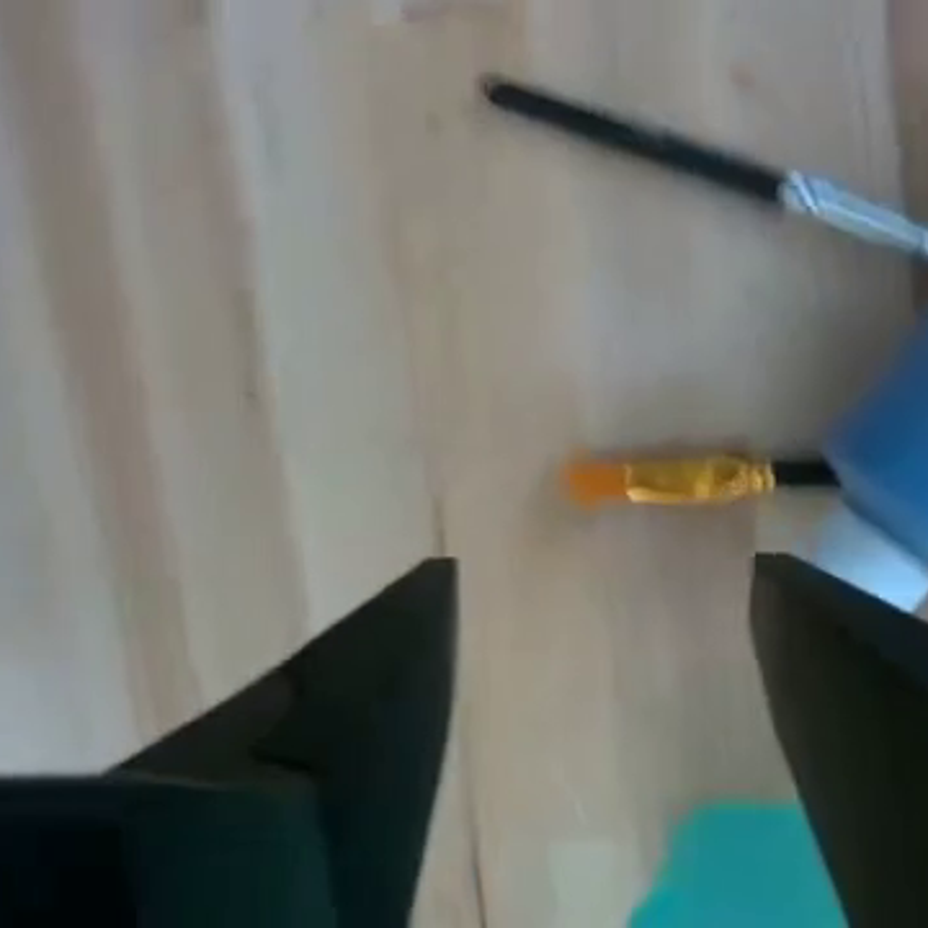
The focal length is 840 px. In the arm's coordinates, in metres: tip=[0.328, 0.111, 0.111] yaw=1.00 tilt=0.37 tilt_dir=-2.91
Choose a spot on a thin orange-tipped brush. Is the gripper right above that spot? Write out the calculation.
Thin orange-tipped brush: at (676, 483)
Spot straight below the gripper: (700, 487)
Gap right in the picture ≈ -0.006 m
Gap up in the picture ≈ 0.001 m
Picture right, in the arm's axes = (cos(yaw), sin(yaw)) = (cos(1.00), sin(1.00)) = (0.540, 0.841)
Picture up, in the arm's axes = (-sin(yaw), cos(yaw)) = (-0.841, 0.540)
Move = gap right × picture right + gap up × picture up = -0.006 × (0.540, 0.841) + 0.001 × (-0.841, 0.540) = (-0.004, -0.005) m
Target = tip + move = (0.328, 0.111) + (-0.004, -0.005) = (0.324, 0.106) m
Length of the move = √((-0.004)² + (-0.005)²) = 0.006 m
Lined up (within 0.02 m)? 0.006 < 0.02, so yes
